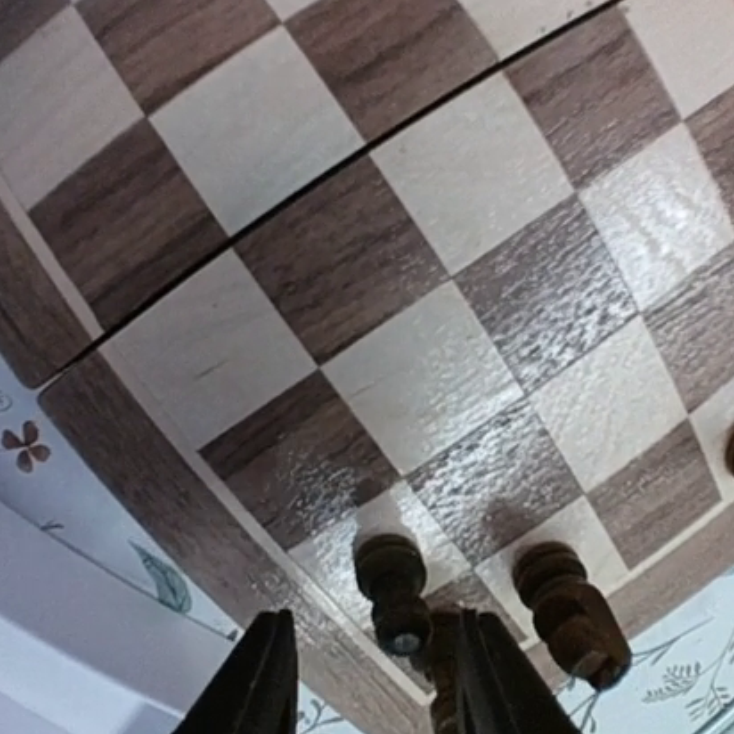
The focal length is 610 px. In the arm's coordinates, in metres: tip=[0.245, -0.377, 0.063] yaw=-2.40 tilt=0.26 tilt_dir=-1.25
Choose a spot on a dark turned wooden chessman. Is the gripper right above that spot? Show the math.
Dark turned wooden chessman: pixel (572, 619)
Going straight down, the gripper lands at: (363, 550)
Error right in the image: about 0.039 m
Error up in the image: about -0.007 m
Image right, in the arm's axes = (cos(yaw), sin(yaw)) = (cos(-2.40), sin(-2.40)) = (-0.737, -0.675)
Image up, in the arm's axes = (-sin(yaw), cos(yaw)) = (0.675, -0.737)
Move = error right * image right + error up * image up = 0.039 * (-0.737, -0.675) + (-0.007) * (0.675, -0.737) = (-0.033, -0.021) m
New position = tip + move = (0.245, -0.377) + (-0.033, -0.021) = (0.212, -0.398) m
Distance to move = sqrt((-0.033)^2 + (-0.021)^2) = 0.039 m
Lined up (within 0.02 m)? 0.039 >= 0.02, so no
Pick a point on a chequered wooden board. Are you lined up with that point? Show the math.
Chequered wooden board: pixel (478, 319)
Going straight down, the gripper lands at: (363, 550)
Error right in the image: about 0.023 m
Error up in the image: about 0.048 m
Image right, in the arm's axes = (cos(yaw), sin(yaw)) = (cos(-2.40), sin(-2.40)) = (-0.737, -0.675)
Image up, in the arm's axes = (-sin(yaw), cos(yaw)) = (0.675, -0.737)
Move = error right * image right + error up * image up = 0.023 * (-0.737, -0.675) + 0.048 * (0.675, -0.737) = (0.015, -0.051) m
New position = tip + move = (0.245, -0.377) + (0.015, -0.051) = (0.260, -0.428) m
Distance to move = sqrt(0.015^2 + (-0.051)^2) = 0.053 m
Lined up (within 0.02 m)? 0.053 >= 0.02, so no
